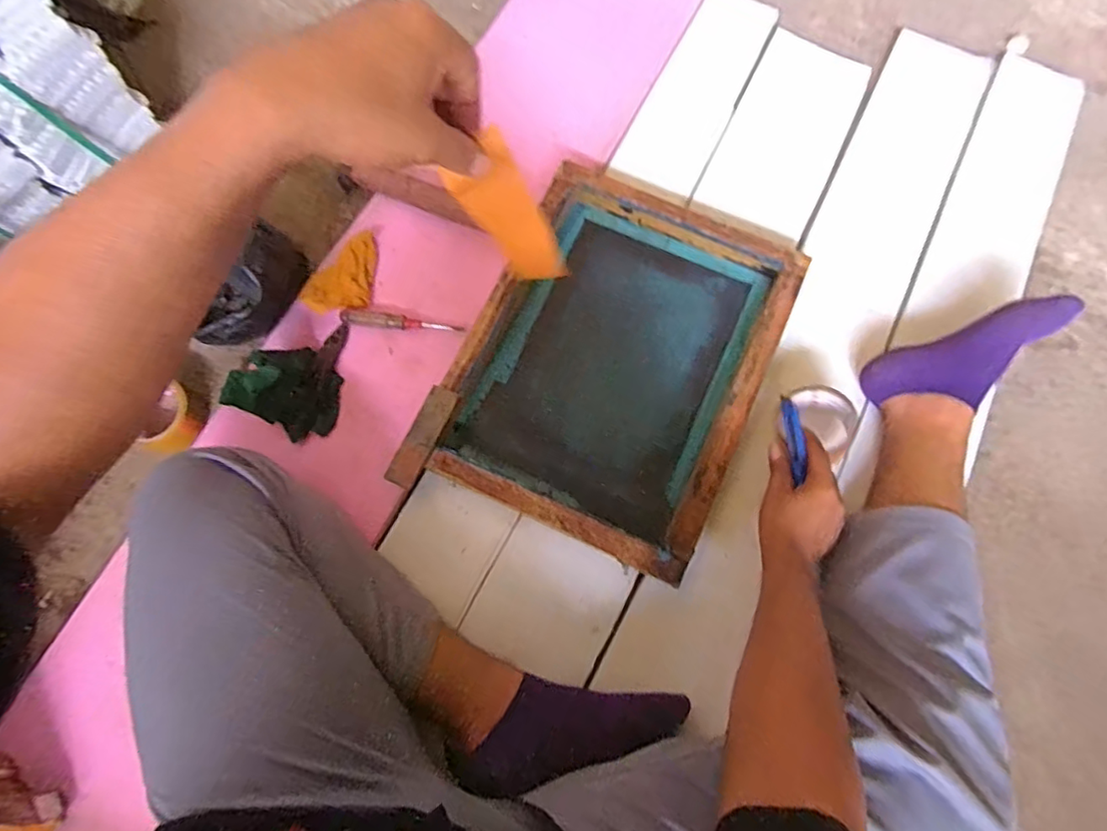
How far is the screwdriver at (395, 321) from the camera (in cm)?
78.2
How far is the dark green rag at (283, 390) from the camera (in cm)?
76.5
